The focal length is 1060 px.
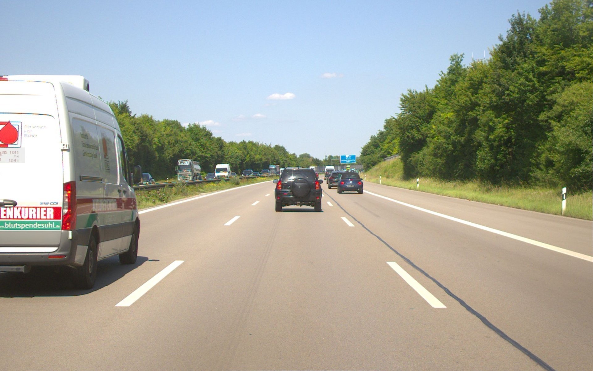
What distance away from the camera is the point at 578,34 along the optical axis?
2293 inches

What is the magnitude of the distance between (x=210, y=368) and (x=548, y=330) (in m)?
3.79

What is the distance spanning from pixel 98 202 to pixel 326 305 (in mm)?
3230

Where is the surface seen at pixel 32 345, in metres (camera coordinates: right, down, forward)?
(-2.25, 1.40, 9.09)

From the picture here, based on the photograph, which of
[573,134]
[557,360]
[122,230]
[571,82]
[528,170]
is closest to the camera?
[557,360]

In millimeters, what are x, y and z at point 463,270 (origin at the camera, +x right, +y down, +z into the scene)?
(2613, 1373, 16391)

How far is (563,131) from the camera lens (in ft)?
163

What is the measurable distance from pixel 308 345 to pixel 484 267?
8312mm

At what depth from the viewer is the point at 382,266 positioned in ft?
55.8

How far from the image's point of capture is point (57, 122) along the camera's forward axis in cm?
1147

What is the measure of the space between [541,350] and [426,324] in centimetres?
164

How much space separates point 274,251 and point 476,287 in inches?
250

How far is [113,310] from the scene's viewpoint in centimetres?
1142

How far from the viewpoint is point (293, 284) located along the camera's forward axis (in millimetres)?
14234

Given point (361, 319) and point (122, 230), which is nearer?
point (361, 319)

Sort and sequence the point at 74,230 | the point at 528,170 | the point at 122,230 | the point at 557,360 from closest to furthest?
1. the point at 557,360
2. the point at 74,230
3. the point at 122,230
4. the point at 528,170

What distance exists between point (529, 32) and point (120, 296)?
54090 mm

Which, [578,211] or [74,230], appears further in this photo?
[578,211]

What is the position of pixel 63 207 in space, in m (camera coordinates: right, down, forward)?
(-2.47, 0.27, 11.32)

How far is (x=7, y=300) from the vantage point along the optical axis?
1229 centimetres

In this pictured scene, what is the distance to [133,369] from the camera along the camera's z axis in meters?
8.11

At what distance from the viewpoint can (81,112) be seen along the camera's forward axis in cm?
1274
